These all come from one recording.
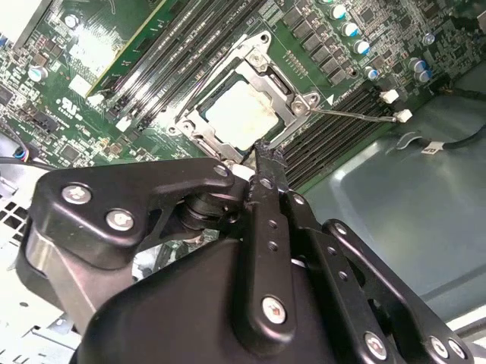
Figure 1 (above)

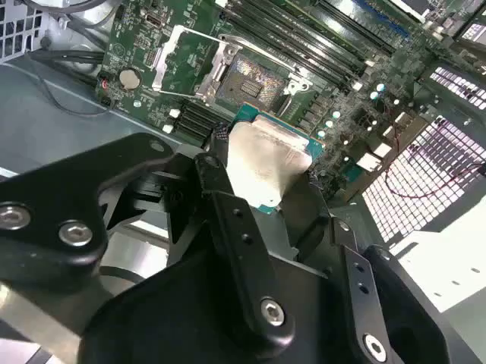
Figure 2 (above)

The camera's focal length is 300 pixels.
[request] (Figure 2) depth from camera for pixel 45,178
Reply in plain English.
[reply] The camera is separated from pixel 45,178 by 7.0 centimetres.
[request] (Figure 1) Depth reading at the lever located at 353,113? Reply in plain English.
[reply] Seen from the camera, the lever located at 353,113 lies at a depth of 22.8 centimetres.
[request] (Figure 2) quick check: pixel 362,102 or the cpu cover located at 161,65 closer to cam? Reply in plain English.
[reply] From the camera's viewpoint, the closer of pixel 362,102 and the cpu cover located at 161,65 is the cpu cover located at 161,65.
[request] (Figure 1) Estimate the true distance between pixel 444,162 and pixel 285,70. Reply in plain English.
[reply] Measured in 3D, the distance from pixel 444,162 to pixel 285,70 is 12.0 centimetres.
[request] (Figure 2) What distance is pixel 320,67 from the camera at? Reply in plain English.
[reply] Measured from the camera, pixel 320,67 is 29.6 centimetres away.
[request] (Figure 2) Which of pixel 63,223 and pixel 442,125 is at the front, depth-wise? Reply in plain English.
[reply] The nearer to the camera, of pixel 63,223 and pixel 442,125, is pixel 63,223.
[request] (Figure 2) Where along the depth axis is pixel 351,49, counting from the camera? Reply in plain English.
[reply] The distance from the camera to pixel 351,49 comes out to 28.5 centimetres.
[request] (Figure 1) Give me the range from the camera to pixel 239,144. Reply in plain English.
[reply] The range from the camera to pixel 239,144 is 23.2 centimetres.
